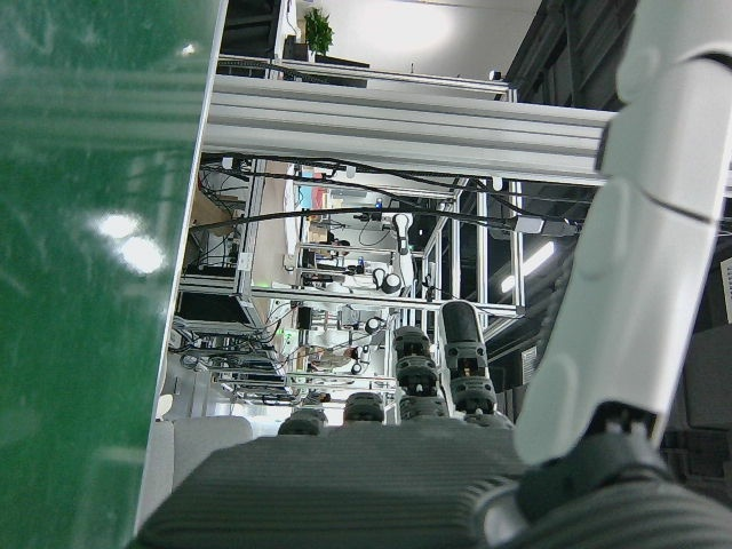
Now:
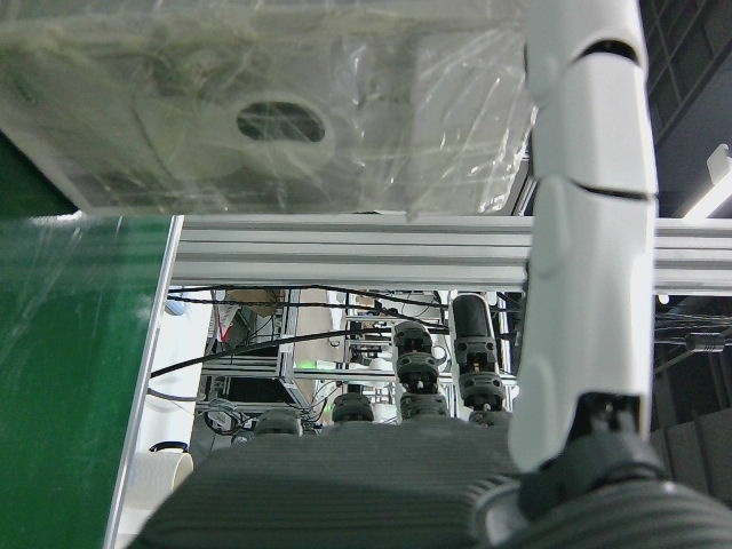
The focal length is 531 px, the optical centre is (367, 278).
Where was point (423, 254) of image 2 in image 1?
[436, 133]
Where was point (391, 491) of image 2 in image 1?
on the gripper
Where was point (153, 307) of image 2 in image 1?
[198, 132]
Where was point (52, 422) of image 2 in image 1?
[136, 202]
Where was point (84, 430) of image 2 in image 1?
[154, 226]
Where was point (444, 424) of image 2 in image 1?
on the gripper
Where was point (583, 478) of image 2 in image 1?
on the gripper
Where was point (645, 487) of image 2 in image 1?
on the gripper
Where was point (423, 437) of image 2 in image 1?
on the gripper
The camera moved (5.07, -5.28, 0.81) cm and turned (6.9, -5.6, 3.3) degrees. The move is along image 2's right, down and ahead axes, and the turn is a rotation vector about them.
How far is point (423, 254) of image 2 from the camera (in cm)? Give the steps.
Same point in image 1: (436, 133)
Lens distortion: small
Without the rotation = (436, 133) rotated by (-6.9, 5.6, -3.3) degrees = (481, 193)
Shift in y = 193 - 254 = -61 px
Pixels from centre = 193 - 278 = -85 px
Depth = (focal length * move down - pixels from centre * move ahead) / shift = (531 * (-5.28) - (-85) * 0.81) / (-61) = (-2803.68 - (-68.85)) / (-61) = -2734.83 / (-61) = 44.8 cm
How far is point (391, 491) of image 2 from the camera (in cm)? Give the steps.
Same point in image 1: it moves with the camera, so can't triangulate
Depth: about 8.2 cm
